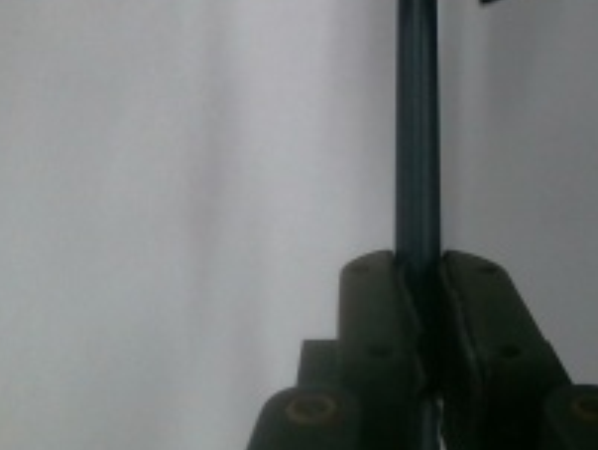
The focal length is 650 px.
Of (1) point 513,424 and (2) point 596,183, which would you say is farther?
(2) point 596,183

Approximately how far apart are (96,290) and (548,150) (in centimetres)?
12.5

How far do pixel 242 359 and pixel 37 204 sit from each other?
65mm

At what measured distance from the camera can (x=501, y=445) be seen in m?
0.072

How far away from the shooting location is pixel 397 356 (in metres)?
0.076

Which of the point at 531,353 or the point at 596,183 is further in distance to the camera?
the point at 596,183

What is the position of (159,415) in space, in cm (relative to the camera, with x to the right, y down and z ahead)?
(-3.4, 4.7, 16.1)

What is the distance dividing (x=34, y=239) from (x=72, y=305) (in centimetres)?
1.9

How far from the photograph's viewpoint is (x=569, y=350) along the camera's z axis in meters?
0.164

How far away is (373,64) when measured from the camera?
0.175m

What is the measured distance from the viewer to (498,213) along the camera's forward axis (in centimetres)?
16.9

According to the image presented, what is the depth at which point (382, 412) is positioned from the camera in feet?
0.240

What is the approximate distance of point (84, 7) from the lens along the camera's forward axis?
0.579 feet

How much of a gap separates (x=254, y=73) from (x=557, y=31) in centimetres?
8.5

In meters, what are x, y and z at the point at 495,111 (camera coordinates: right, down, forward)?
(0.054, -0.031, 0.174)

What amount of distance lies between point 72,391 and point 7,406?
0.052 feet

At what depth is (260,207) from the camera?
169 mm

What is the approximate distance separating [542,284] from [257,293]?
2.98 inches

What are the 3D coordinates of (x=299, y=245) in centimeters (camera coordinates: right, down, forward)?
(0.0, 0.6, 16.8)

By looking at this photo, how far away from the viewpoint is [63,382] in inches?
6.38

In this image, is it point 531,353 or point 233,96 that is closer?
point 531,353
